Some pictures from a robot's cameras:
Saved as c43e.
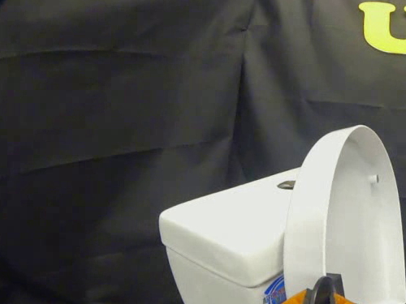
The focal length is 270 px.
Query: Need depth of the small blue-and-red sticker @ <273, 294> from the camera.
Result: ~0.168 m.
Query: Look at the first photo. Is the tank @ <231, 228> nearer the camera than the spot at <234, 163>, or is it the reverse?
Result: The tank @ <231, 228>.
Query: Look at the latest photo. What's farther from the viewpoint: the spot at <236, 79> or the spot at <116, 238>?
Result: The spot at <236, 79>.
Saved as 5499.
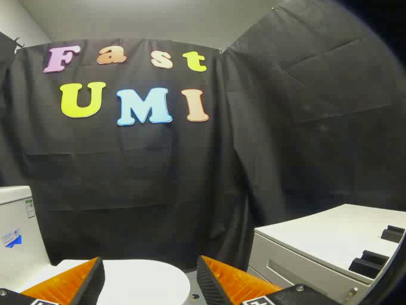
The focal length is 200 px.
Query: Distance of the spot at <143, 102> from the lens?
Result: ~1.219 m.
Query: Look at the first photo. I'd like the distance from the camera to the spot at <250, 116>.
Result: ~1.073 m.
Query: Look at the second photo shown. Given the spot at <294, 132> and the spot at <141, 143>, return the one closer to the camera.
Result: The spot at <294, 132>.
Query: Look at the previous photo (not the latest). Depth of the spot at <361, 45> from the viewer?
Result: ~0.866 m.
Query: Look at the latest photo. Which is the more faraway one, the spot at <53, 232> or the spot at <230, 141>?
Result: The spot at <230, 141>.
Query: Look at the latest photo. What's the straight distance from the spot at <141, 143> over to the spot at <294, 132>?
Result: ~0.870 m.
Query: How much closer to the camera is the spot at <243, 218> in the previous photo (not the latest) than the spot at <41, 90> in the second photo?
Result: 0.727 m.
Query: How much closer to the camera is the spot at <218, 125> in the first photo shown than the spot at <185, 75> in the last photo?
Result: 0.367 m.
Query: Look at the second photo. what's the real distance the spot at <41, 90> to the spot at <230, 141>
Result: ~1.345 m.
